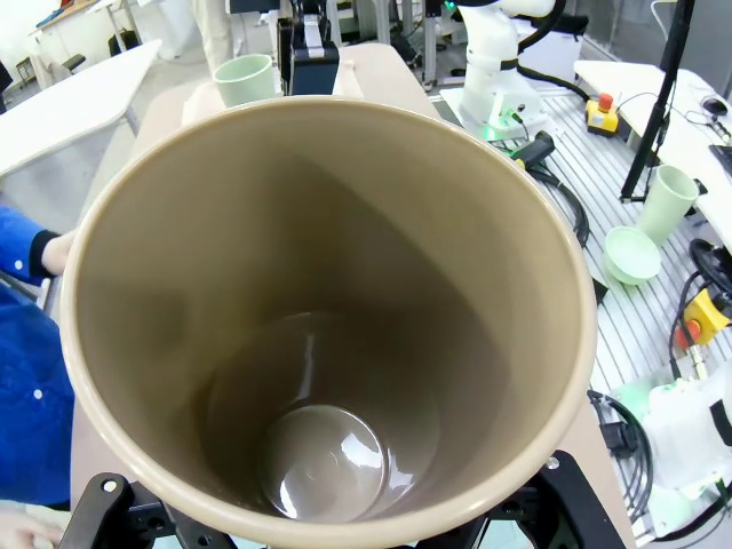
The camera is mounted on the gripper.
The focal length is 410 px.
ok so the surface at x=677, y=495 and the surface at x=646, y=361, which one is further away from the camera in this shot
The surface at x=646, y=361
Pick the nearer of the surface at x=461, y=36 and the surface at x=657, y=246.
The surface at x=657, y=246
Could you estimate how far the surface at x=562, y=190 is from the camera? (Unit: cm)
75.5 cm
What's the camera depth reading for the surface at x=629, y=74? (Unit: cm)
93.3 cm
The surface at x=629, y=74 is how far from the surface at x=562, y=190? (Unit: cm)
61.2 cm
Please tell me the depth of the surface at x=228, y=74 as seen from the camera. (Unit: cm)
55.7 cm
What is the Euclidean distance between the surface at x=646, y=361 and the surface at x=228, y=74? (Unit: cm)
78.9 cm
